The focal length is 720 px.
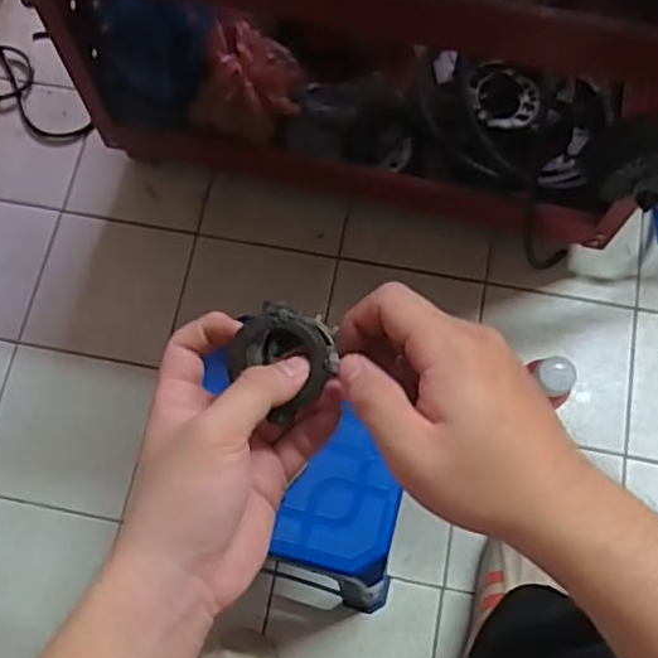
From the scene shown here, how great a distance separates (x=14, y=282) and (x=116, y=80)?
1.048 ft

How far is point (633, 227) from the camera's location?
3.358 feet

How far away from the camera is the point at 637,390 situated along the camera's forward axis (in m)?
0.96

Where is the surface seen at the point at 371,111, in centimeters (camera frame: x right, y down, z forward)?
(5.5, -28.6, 96.9)

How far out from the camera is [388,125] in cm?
97.4

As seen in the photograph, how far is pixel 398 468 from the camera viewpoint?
31.1cm

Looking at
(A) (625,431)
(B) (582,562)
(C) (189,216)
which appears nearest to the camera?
(B) (582,562)

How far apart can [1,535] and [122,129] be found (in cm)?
54.2

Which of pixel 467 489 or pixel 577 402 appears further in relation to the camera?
pixel 577 402

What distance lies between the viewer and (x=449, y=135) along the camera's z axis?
915 millimetres

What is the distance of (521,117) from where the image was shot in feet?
3.15

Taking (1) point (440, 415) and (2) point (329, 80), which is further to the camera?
(2) point (329, 80)

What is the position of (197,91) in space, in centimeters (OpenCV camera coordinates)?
(-16.3, -29.3, 89.9)

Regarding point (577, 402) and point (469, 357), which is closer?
point (469, 357)

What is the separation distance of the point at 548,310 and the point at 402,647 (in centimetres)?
47.6

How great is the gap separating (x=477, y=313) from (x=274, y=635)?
491mm

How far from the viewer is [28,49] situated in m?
1.14

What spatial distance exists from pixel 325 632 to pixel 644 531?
62.9cm

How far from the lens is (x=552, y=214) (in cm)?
92.2

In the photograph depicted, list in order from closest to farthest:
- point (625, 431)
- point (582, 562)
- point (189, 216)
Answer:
point (582, 562) < point (625, 431) < point (189, 216)

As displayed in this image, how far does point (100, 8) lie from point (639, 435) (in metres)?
0.86

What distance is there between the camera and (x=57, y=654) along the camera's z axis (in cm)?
29.7

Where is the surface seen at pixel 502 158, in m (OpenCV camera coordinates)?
(0.214, -0.211, 0.915)
